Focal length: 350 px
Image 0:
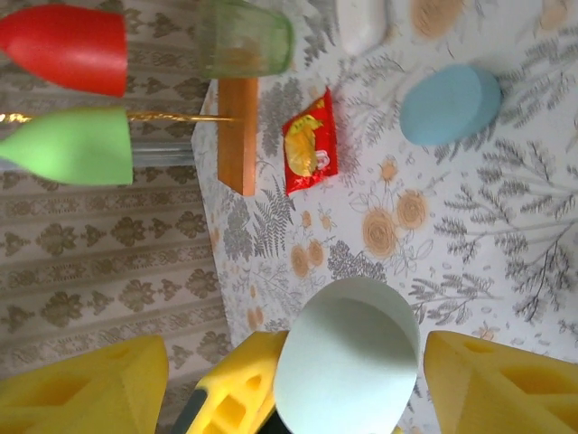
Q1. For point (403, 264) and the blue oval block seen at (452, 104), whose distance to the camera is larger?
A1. point (403, 264)

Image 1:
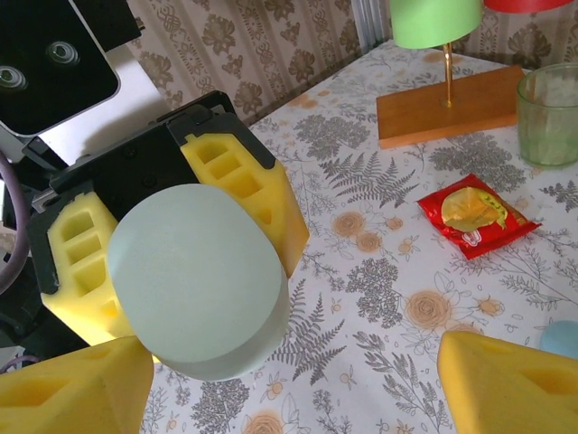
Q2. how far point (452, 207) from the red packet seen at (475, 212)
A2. around 1.0 inches

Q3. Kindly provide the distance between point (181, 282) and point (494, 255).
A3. around 14.1 inches

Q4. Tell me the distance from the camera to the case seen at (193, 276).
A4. around 3.5 inches

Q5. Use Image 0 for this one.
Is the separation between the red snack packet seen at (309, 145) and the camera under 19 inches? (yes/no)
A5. yes

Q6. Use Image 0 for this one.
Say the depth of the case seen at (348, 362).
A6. around 3.9 inches

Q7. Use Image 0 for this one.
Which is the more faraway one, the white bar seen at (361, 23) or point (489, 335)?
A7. the white bar seen at (361, 23)

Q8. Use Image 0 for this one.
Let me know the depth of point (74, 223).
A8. around 28.9 inches

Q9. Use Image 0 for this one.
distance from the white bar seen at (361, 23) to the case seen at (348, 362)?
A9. around 10.0 inches

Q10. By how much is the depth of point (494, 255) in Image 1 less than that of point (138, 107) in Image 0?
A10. 13.5 inches

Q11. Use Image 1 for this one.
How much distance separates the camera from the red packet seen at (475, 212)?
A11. around 14.9 inches

